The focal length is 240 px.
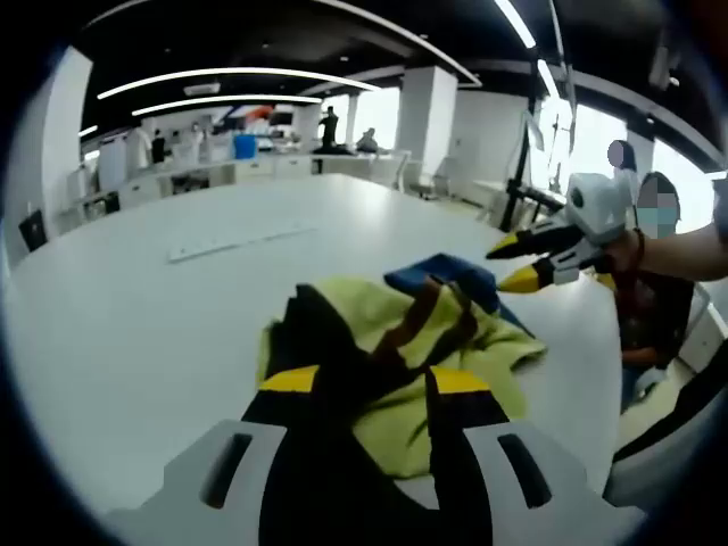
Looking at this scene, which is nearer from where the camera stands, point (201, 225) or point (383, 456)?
point (383, 456)

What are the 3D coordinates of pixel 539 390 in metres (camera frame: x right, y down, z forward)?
(0.160, 0.117, 0.169)

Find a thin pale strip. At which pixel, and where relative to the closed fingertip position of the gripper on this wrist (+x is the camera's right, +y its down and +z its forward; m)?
(236, 242), offset (-0.230, -0.094, 0.238)

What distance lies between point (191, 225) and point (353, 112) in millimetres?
6230

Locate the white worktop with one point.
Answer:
[148, 330]

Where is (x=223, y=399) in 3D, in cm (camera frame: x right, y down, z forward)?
(-11.4, 10.0, 13.8)

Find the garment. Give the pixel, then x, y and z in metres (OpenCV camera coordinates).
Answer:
[400, 353], at (0.021, 0.064, 0.173)

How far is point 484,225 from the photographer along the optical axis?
63.5 cm

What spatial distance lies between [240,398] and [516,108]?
5416mm

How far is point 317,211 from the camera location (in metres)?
0.556

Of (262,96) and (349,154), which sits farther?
(262,96)

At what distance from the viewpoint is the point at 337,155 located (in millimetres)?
2479

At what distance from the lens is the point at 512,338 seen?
0.224m

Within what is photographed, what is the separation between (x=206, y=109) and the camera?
403.5 cm

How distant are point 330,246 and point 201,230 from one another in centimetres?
27.9

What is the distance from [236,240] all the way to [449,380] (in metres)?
0.397

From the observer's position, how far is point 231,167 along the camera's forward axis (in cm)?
183.6

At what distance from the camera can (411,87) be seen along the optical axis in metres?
3.535

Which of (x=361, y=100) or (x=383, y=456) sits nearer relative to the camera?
(x=383, y=456)

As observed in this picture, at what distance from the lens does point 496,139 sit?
388.3 centimetres
